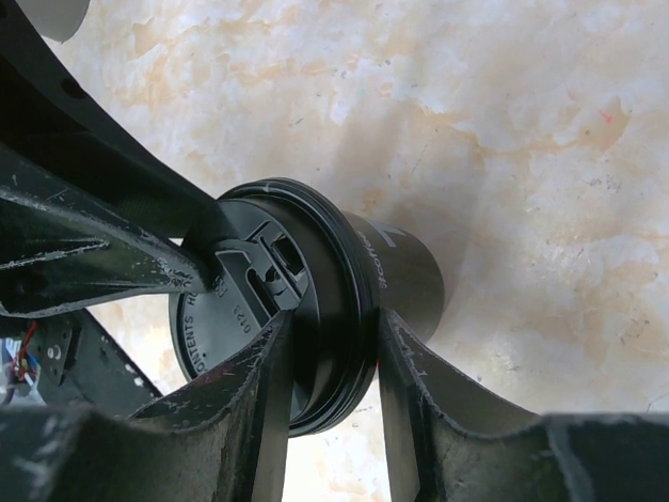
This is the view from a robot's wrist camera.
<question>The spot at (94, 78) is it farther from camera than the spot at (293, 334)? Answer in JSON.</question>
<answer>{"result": true}</answer>
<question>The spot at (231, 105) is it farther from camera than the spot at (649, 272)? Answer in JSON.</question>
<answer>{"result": true}</answer>
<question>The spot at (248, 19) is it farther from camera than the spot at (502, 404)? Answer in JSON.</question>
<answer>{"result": true}</answer>
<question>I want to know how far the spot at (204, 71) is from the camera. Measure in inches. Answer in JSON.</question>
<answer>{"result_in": 13.1}</answer>
